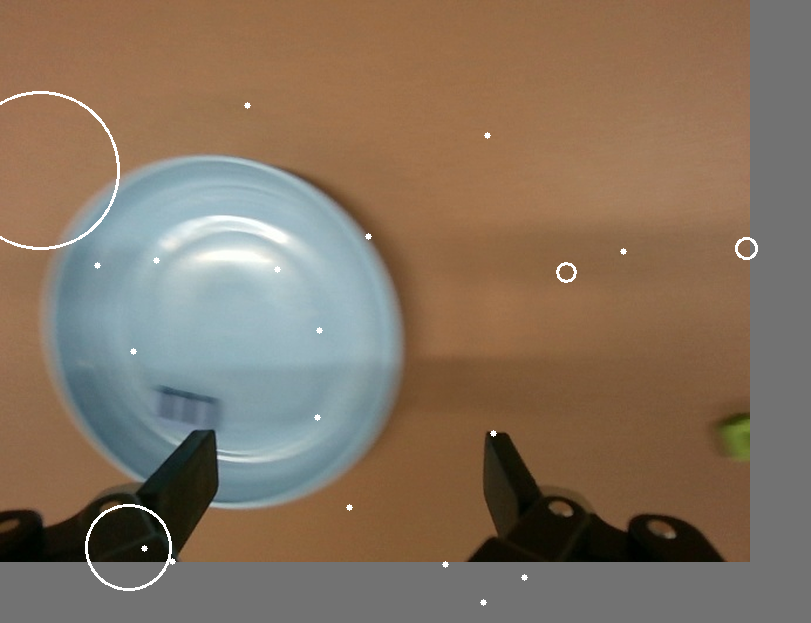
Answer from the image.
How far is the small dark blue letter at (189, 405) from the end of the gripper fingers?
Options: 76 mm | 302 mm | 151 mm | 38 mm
151 mm

